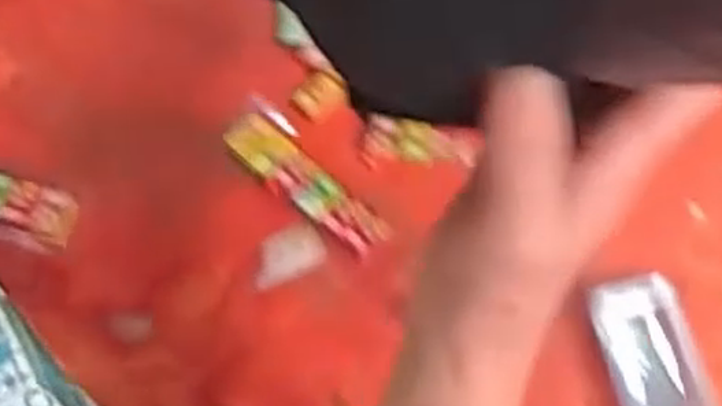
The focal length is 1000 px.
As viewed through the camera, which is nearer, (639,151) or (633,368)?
(639,151)

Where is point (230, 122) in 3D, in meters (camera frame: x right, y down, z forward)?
(-0.075, -0.046, 0.570)

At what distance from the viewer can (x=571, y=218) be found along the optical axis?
11.87 inches

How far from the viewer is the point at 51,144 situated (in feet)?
1.850

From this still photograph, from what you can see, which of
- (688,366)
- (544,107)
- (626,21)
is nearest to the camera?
(626,21)

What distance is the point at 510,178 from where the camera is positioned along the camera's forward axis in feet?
0.948

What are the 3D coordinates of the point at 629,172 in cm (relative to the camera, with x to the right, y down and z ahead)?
(8.1, -0.9, 30.8)

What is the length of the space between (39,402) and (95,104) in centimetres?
28.4

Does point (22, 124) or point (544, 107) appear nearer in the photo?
point (544, 107)

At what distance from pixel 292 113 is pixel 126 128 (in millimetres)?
96

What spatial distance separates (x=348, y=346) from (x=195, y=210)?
0.370 ft

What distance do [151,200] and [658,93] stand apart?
321mm

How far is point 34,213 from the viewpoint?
534 mm

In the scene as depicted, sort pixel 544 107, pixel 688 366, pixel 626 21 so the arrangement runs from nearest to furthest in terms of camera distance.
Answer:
pixel 626 21 → pixel 544 107 → pixel 688 366

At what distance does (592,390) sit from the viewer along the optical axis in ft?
1.785

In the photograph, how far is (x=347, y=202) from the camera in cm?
55.7

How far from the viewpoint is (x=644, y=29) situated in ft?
0.787

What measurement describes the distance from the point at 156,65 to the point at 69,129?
6.4 cm

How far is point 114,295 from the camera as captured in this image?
1.756ft

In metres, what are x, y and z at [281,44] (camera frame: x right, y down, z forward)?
(-0.047, -0.094, 0.590)

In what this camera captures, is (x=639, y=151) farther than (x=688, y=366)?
No

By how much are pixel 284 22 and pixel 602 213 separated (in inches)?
12.85

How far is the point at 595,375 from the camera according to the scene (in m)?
0.546
